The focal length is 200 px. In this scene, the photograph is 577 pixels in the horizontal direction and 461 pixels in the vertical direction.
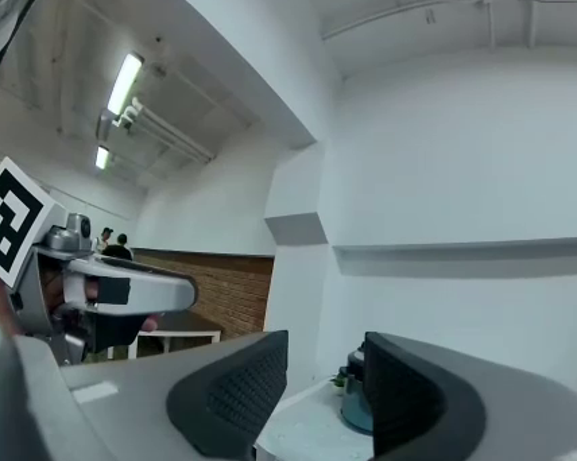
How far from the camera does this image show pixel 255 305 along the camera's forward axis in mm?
1615

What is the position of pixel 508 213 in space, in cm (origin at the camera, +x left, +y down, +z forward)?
(-91.6, -8.2, 55.9)

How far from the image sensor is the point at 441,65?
0.983 metres

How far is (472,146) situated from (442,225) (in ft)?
1.572

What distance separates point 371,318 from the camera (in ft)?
3.182

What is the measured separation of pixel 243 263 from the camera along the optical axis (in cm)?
189.3

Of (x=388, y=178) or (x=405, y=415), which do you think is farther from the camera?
(x=388, y=178)

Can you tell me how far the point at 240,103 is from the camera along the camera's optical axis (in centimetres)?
232.0

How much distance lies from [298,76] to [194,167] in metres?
3.011

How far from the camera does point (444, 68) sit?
964mm

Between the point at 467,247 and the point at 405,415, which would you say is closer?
the point at 405,415

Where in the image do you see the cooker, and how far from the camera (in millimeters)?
[356,405], 473 millimeters

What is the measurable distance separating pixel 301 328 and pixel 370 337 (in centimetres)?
105.3

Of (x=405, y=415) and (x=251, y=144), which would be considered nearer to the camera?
(x=405, y=415)

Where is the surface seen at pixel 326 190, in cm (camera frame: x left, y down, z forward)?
(-21.0, -22.4, 111.5)

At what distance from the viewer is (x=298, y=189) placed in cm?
118.2

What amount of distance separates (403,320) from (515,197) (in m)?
0.794

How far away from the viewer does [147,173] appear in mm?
4899
